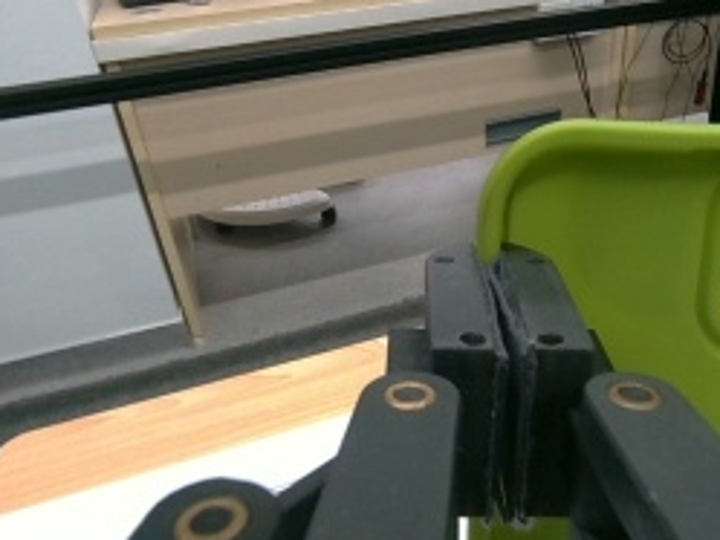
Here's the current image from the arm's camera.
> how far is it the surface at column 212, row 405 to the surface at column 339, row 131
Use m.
~1.04 m
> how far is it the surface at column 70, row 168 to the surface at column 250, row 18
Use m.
~0.46 m
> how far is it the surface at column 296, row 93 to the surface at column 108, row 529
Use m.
~1.12 m
